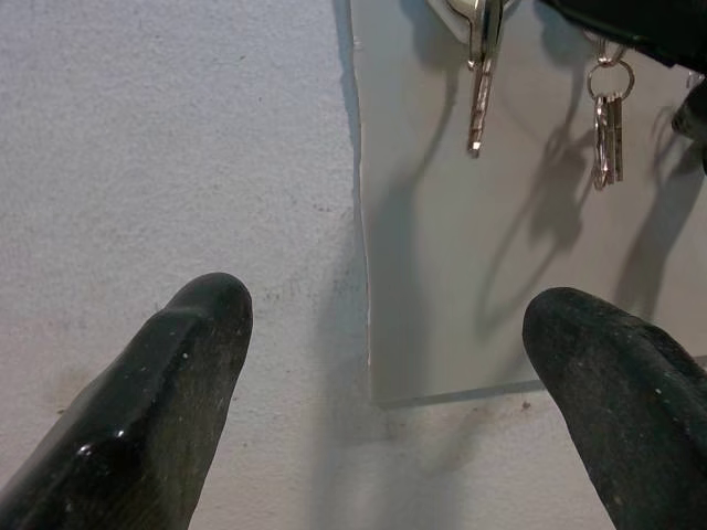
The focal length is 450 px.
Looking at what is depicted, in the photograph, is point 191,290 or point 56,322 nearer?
point 191,290

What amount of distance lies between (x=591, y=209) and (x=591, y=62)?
0.220ft

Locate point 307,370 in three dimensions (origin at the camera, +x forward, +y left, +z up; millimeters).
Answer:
(228, 25, -54)

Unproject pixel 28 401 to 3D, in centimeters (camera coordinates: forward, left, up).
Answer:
(21.1, 15.5, -6.4)

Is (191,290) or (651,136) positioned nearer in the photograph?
(191,290)

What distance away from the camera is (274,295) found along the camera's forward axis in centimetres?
21.3

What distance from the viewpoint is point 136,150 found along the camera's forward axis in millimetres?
184

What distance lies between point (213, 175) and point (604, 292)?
0.667 feet

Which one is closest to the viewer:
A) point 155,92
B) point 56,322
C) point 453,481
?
point 155,92

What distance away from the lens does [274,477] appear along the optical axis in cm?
24.6

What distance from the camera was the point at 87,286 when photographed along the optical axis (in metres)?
0.20

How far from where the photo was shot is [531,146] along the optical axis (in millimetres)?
204

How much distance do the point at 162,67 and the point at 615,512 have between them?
197 mm

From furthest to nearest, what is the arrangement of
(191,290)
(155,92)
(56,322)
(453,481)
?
1. (453,481)
2. (56,322)
3. (155,92)
4. (191,290)

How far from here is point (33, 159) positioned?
17.9cm

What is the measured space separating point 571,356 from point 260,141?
0.494ft

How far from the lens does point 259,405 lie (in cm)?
23.1

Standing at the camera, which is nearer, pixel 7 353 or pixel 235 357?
pixel 235 357

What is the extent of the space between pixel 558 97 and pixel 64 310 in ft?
0.79

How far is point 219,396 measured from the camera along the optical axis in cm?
8.1

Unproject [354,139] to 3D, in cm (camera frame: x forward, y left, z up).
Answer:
(19.5, 0.1, 5.5)

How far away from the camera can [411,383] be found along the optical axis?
9.43 inches

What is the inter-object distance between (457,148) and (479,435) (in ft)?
0.54
